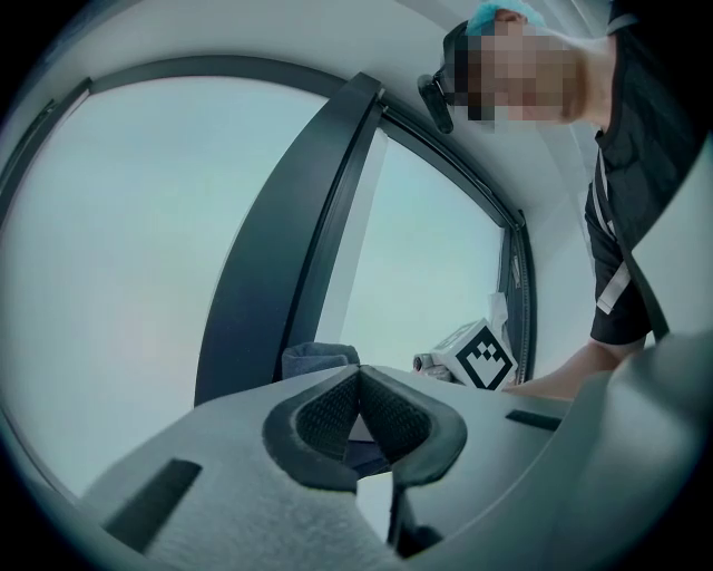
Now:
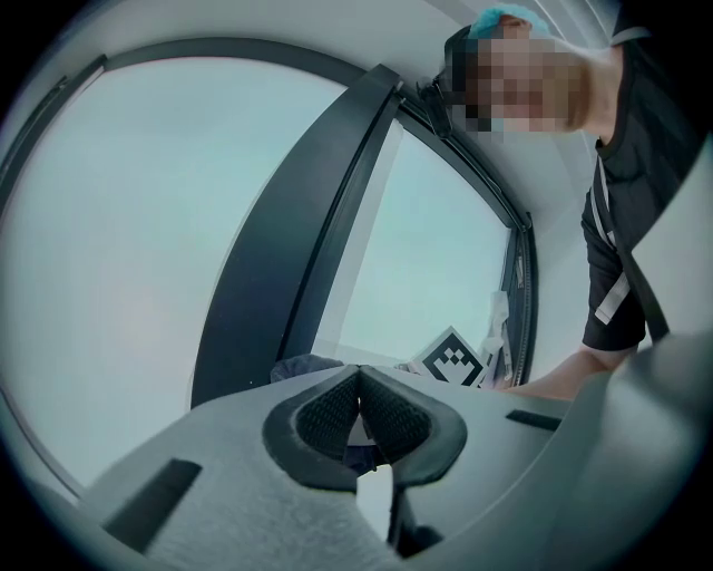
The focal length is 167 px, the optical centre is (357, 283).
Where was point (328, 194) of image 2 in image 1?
[311, 212]
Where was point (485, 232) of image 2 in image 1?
[478, 234]
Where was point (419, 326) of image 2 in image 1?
[416, 334]
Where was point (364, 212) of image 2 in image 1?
[354, 223]
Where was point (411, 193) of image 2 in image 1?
[401, 200]
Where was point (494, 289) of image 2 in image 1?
[491, 291]
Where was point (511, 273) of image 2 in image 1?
[508, 274]
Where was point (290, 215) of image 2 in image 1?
[272, 238]
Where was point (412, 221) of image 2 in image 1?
[404, 229]
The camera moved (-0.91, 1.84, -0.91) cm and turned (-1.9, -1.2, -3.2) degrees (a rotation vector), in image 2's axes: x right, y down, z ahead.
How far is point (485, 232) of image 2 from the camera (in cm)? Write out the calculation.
In image 1: (478, 234)
Lens distortion: too large to triangulate
Depth ≈ 62.0 cm
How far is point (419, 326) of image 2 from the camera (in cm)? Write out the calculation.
In image 1: (416, 334)
Lens distortion: small
Without the rotation = (416, 334) rotated by (1.9, 1.2, 3.2) degrees = (417, 332)
Disparity in y = 332 − 326 = 6 px, too small to triangulate
Depth ≈ 50.1 cm
